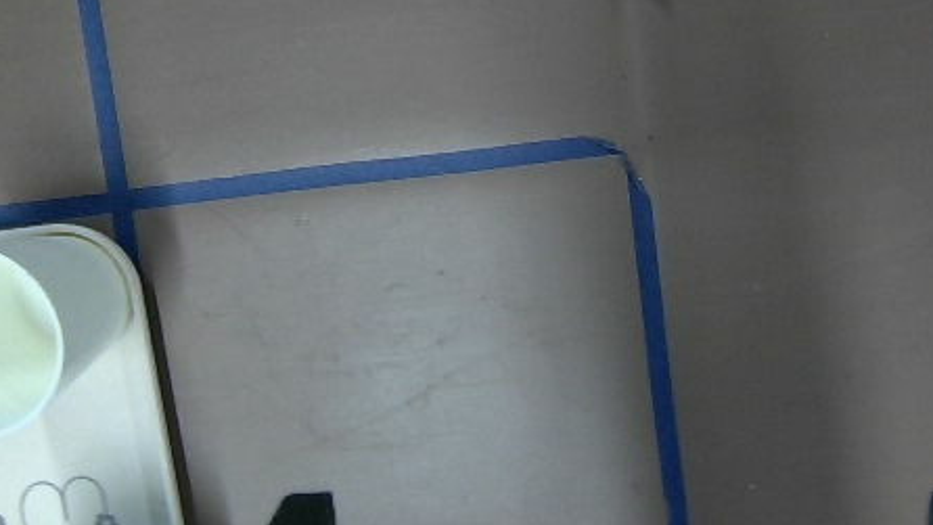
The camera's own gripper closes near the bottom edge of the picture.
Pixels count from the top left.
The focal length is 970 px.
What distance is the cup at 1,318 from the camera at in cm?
45.6 cm
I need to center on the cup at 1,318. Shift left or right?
left
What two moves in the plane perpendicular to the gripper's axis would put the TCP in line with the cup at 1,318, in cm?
28.1 cm to the left / 4.8 cm down
